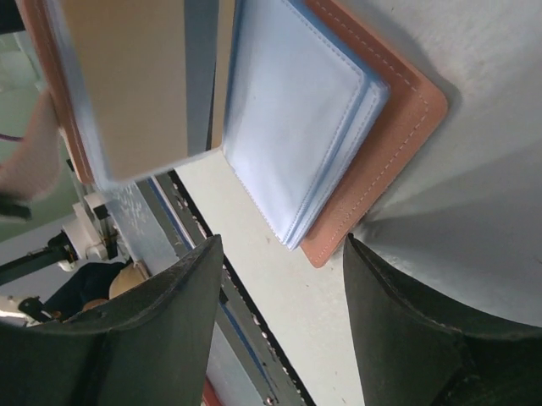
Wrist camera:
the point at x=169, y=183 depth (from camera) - 0.333 metres.
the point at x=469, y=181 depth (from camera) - 0.099 metres.
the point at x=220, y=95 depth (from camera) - 0.159 metres.
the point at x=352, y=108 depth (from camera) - 0.106 metres.
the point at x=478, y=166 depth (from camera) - 0.095 metres.
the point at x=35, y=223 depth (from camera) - 1.902 metres.
